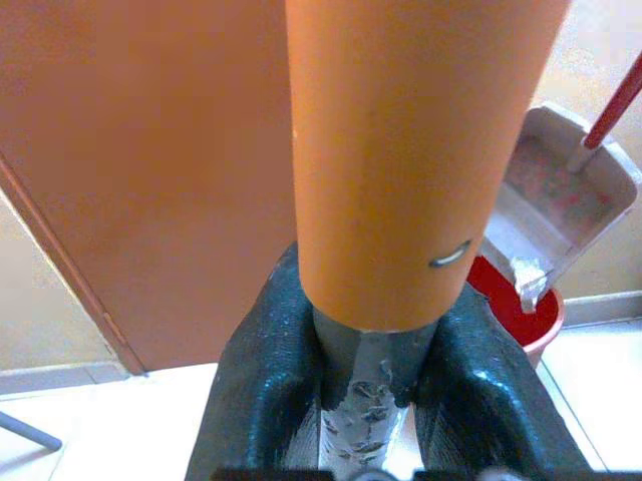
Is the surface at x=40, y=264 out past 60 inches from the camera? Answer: No
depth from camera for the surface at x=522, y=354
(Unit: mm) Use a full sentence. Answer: The z-distance from the camera to the surface at x=522, y=354 is 63 millimetres.
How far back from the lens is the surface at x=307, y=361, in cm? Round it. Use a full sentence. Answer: The surface at x=307, y=361 has a depth from the camera of 6 centimetres.
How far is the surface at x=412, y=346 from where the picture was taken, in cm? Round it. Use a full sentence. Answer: From the viewpoint of this photo, the surface at x=412, y=346 is 6 centimetres away.
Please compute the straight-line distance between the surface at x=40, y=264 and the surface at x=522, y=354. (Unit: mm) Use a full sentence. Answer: The surface at x=40, y=264 and the surface at x=522, y=354 are 1015 millimetres apart.
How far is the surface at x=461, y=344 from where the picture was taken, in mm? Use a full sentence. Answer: The surface at x=461, y=344 is at a depth of 62 millimetres.
